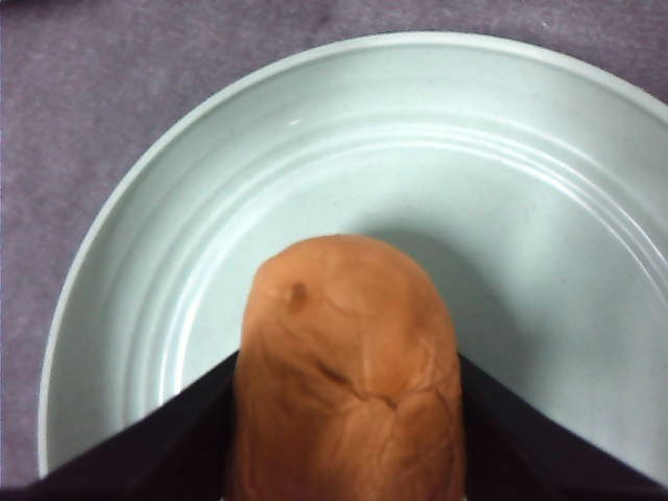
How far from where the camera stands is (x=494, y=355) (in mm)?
129

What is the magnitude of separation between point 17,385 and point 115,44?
0.437 ft

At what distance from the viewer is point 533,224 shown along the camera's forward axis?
130 millimetres

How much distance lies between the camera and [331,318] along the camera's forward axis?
0.092 m

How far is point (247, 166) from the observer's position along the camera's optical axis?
14.6 cm

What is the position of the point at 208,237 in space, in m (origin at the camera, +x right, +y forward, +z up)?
(-0.043, 0.149, 0.004)

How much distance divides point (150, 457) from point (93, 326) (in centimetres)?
8.8

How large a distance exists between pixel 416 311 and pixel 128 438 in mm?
56

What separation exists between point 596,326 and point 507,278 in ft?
0.081

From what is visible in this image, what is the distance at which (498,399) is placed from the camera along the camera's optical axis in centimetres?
9.5

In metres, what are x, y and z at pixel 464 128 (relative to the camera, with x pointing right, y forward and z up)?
(0.034, 0.131, 0.033)

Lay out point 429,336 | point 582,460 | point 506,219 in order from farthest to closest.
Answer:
point 506,219
point 429,336
point 582,460

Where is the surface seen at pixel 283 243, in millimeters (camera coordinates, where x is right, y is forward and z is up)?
(-18, 145, 2)

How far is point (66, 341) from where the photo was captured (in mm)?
145

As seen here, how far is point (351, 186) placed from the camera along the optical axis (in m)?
0.141

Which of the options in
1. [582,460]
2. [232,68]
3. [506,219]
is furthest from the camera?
[232,68]

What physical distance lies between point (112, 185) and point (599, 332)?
0.544 ft

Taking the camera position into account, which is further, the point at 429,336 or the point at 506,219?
the point at 506,219

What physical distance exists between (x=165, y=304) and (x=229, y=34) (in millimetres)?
97

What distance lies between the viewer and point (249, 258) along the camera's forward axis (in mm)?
147

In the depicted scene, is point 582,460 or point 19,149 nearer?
point 582,460

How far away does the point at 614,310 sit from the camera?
0.122m

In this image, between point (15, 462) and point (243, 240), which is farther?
point (15, 462)
